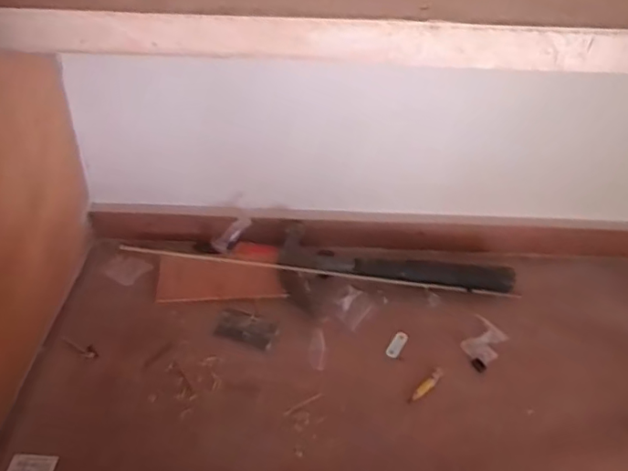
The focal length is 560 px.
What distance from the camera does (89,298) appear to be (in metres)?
0.664

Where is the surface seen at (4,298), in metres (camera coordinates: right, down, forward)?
(-0.292, 0.060, 0.513)

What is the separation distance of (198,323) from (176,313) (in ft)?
0.108

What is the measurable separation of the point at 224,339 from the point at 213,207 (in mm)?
203

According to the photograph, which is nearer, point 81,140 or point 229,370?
point 229,370

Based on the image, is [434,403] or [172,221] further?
[172,221]

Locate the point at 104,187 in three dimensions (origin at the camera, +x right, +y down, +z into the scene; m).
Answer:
(-0.278, -0.063, 0.727)

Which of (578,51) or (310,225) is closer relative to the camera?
(578,51)

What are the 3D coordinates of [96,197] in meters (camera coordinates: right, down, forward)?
(-0.291, -0.051, 0.734)

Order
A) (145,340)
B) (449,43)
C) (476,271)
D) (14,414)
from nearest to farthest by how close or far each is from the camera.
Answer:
1. (449,43)
2. (14,414)
3. (145,340)
4. (476,271)

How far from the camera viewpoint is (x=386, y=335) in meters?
0.629

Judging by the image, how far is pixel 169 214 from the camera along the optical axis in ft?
2.437

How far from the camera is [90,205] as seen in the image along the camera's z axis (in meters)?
0.735

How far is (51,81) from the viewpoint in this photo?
584mm

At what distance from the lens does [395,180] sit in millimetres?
718

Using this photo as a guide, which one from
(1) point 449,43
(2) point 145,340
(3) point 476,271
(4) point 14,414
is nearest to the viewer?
(1) point 449,43

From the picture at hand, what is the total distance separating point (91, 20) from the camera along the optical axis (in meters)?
0.215

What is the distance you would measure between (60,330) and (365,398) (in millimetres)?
345

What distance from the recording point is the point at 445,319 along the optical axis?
652 mm

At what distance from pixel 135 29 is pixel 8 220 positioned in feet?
1.232

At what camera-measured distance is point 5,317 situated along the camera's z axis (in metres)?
0.516

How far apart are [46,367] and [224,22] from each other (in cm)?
48.6

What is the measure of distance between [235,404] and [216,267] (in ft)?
0.625
